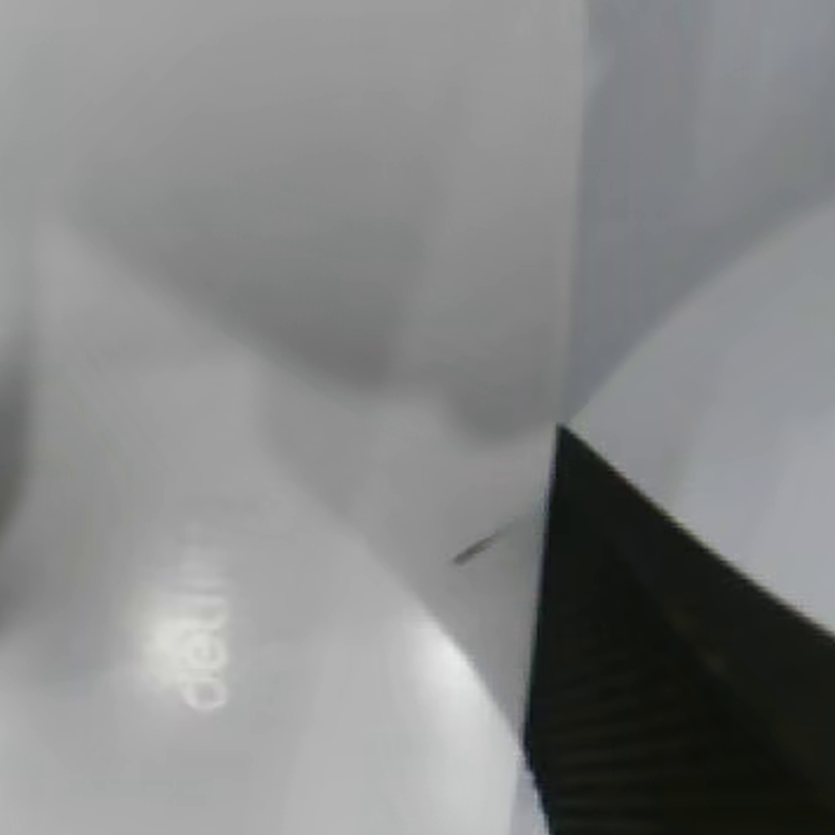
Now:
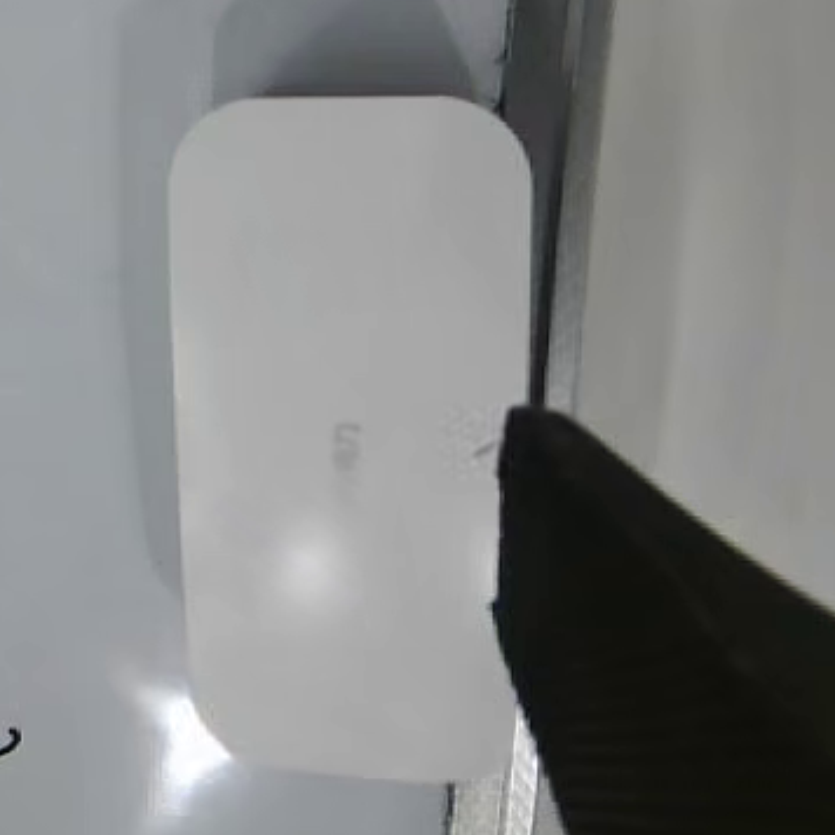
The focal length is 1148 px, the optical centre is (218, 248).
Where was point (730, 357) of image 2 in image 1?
out of view
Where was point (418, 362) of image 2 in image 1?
out of view
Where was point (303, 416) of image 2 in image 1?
out of view
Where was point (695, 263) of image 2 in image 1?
out of view
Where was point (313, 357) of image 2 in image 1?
out of view
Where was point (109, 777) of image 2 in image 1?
out of view
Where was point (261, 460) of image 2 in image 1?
out of view
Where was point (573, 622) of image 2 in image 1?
on the gripper
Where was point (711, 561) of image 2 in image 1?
on the gripper
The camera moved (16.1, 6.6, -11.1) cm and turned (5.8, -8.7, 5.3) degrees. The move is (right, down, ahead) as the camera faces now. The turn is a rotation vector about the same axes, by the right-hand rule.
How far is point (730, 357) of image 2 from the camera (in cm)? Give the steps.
Same point in image 1: out of view, so can't triangulate
Estimated depth ~ 21.9 cm
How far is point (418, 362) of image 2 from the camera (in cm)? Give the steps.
Same point in image 1: out of view, so can't triangulate
Estimated depth ~ 20.4 cm
